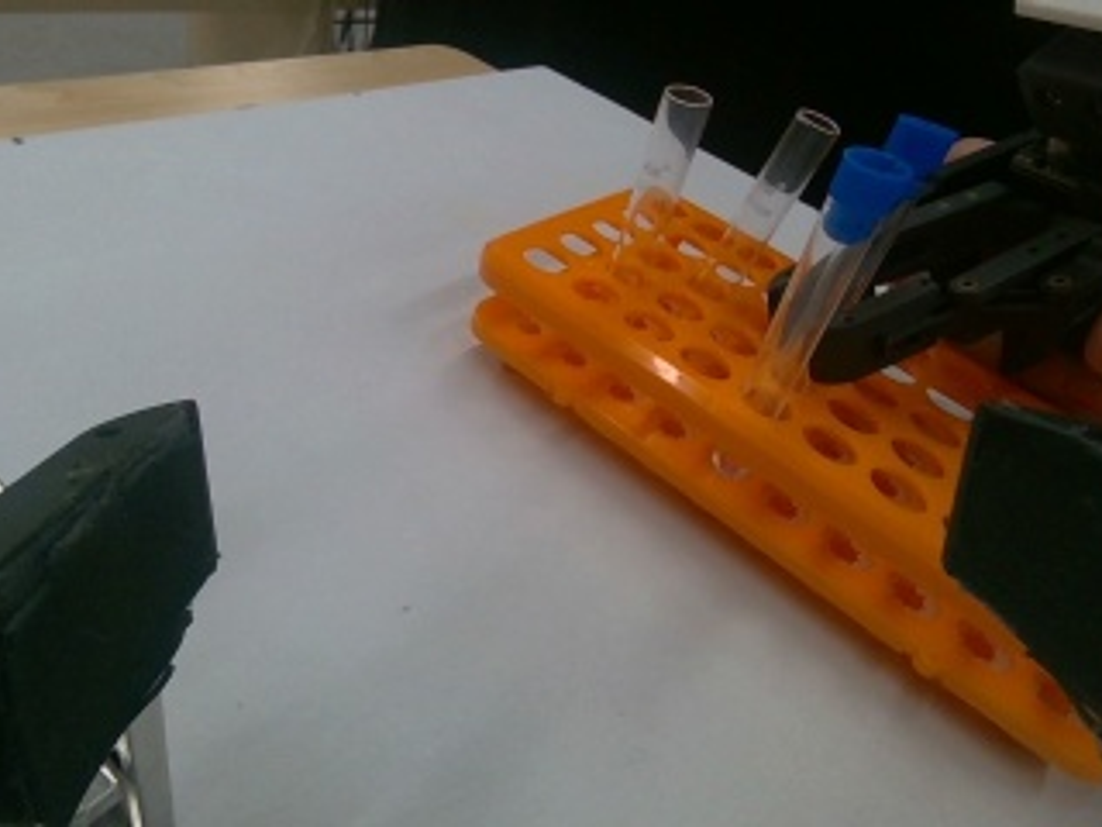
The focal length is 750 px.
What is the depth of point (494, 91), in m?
0.53
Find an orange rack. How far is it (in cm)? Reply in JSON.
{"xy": [628, 332], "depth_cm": 24.4}
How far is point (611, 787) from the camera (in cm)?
18.2
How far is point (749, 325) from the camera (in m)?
0.27
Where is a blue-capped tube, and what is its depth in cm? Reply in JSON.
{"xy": [872, 184], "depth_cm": 17.8}
